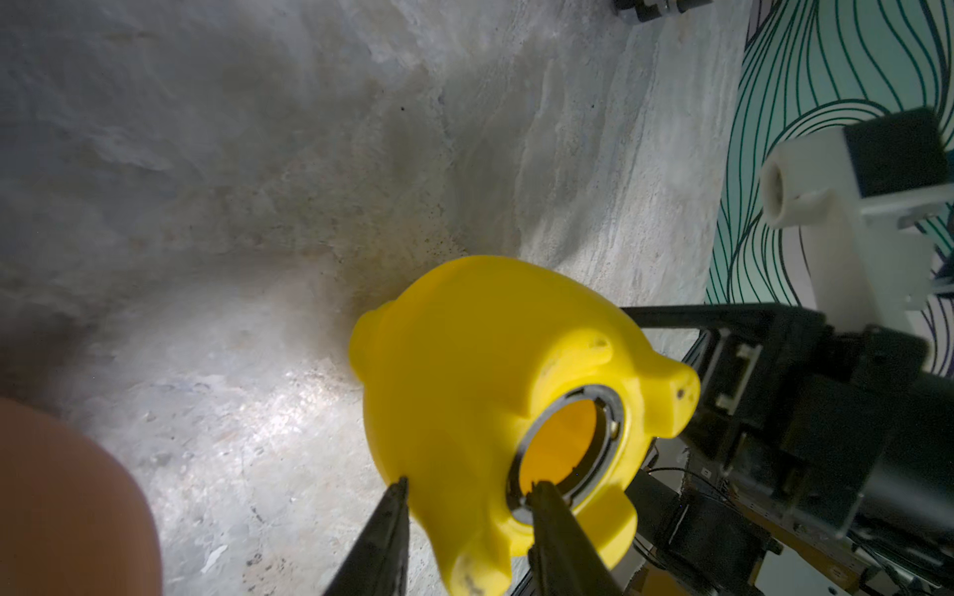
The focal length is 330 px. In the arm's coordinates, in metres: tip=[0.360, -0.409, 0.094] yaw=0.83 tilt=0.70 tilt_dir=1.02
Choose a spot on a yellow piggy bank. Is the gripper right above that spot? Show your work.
Yellow piggy bank: at (490, 336)
Spot straight below the gripper: (470, 493)
Offset right in the image ≈ 0.013 m
Offset up in the image ≈ 0.040 m
Image right, in the arm's axes = (cos(yaw), sin(yaw)) = (cos(0.83), sin(0.83)) = (0.675, 0.738)
Image up, in the arm's axes = (-sin(yaw), cos(yaw)) = (-0.738, 0.675)
Move = offset right × image right + offset up × image up = 0.013 × (0.675, 0.738) + 0.040 × (-0.738, 0.675) = (-0.021, 0.037) m
Goal = tip + move = (0.360, -0.409) + (-0.021, 0.037) = (0.339, -0.372) m
Distance to move = √((-0.021)² + 0.037²) = 0.043 m
Lined up (within 0.02 m)? 0.043 ≥ 0.02, so no
